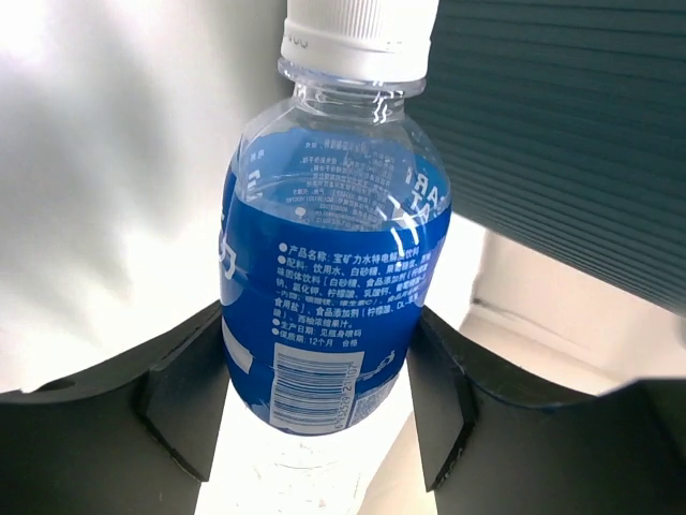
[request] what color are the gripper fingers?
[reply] The gripper fingers are dark grey to black.
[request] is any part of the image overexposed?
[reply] Yes, the left side of the background is washed out by bright light.
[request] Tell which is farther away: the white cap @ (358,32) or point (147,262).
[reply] Point (147,262)
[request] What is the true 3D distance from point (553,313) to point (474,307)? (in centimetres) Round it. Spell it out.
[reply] Twenty centimetres
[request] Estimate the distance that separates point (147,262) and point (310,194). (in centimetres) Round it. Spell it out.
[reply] Sixteen centimetres
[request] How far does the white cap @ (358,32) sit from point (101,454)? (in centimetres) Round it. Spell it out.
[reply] Nine centimetres
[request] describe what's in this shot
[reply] A plastic drink bottle with Chinese text and a barcode on its label sits between two gripper fingers, with a pale, bright surface and a dark ridged surface behind it.
